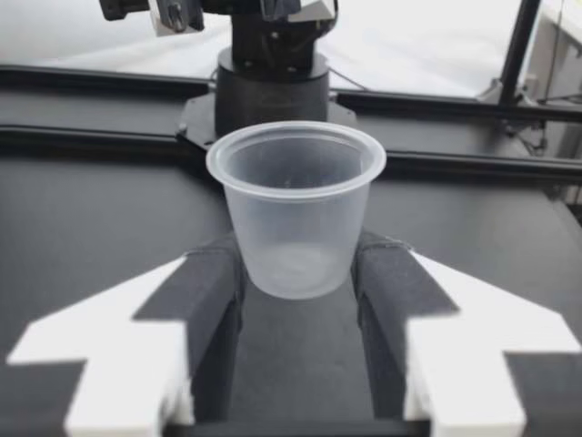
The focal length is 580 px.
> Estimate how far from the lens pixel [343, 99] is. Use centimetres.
The camera is 76.4 cm from pixel [343, 99].
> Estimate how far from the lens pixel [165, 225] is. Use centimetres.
The camera is 51.9 cm from pixel [165, 225].
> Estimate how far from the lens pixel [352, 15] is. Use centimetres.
The camera is 84.0 cm from pixel [352, 15].
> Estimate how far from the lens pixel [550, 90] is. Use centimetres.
The camera is 132.5 cm from pixel [550, 90].
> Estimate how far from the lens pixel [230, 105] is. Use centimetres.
The camera is 55.1 cm from pixel [230, 105].
